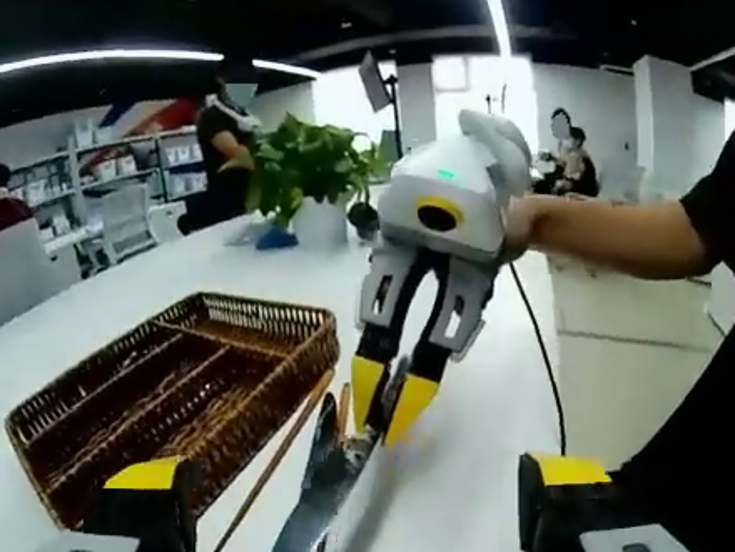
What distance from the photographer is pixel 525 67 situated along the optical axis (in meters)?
4.16

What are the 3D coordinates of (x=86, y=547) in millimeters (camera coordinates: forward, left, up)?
(41, 62, -58)

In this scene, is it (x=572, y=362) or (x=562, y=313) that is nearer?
(x=572, y=362)

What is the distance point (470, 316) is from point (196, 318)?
412 mm

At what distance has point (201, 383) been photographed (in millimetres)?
306

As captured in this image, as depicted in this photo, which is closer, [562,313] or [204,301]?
[204,301]

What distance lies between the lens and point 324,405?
0.31 metres

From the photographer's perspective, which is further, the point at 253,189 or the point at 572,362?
the point at 572,362

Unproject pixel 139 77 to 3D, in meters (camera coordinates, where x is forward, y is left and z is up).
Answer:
(3.462, 2.959, 2.775)

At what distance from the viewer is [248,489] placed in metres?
0.23

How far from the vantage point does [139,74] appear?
339.2cm

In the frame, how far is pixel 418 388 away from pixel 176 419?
0.23 m

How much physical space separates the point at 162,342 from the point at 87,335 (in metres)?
0.25

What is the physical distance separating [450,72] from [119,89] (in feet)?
15.34

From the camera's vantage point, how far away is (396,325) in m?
0.23

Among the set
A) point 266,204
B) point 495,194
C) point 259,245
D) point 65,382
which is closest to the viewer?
point 495,194

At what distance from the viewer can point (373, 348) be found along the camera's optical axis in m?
0.22

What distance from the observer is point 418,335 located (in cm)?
43.8

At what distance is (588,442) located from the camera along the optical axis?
1010mm

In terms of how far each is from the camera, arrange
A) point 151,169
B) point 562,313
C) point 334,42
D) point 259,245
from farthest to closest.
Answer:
point 334,42
point 151,169
point 562,313
point 259,245

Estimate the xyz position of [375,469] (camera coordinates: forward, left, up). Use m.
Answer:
(0.247, -0.008, -0.150)

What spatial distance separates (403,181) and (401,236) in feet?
0.16

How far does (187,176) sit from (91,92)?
6.214 feet
